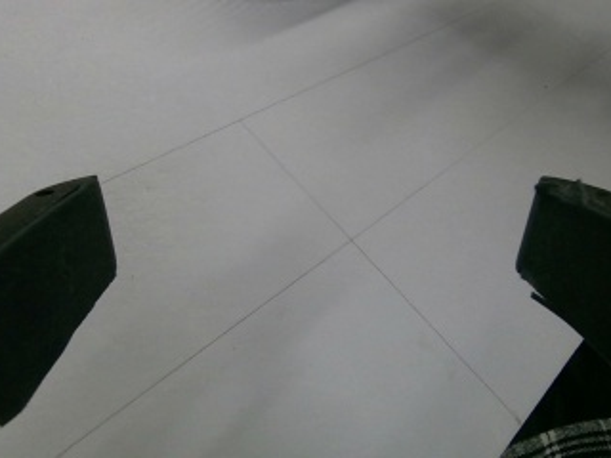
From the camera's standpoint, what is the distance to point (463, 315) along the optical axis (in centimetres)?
20.1

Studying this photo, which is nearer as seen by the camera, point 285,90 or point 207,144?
point 207,144

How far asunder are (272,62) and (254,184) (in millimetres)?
97

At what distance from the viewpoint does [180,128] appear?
21.9cm

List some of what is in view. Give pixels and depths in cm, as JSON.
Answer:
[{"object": "plaid sleeve", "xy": [608, 437], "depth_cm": 17.9}]

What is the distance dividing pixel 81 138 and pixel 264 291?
12.1 cm

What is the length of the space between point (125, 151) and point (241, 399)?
132 millimetres

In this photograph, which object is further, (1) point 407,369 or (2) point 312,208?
(2) point 312,208

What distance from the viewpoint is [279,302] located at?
0.600ft

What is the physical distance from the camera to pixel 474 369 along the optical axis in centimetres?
18.8

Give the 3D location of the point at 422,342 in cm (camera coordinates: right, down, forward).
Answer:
(5.3, 5.1, 18.9)

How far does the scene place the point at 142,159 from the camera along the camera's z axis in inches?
8.04

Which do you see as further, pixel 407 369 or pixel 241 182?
pixel 241 182

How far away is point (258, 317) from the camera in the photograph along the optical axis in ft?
0.58

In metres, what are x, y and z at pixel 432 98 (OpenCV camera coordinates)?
(0.084, -0.087, 0.279)

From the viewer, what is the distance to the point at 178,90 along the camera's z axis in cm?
23.3

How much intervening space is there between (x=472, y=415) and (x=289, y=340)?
0.08 metres

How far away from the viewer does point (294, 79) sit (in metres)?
0.26
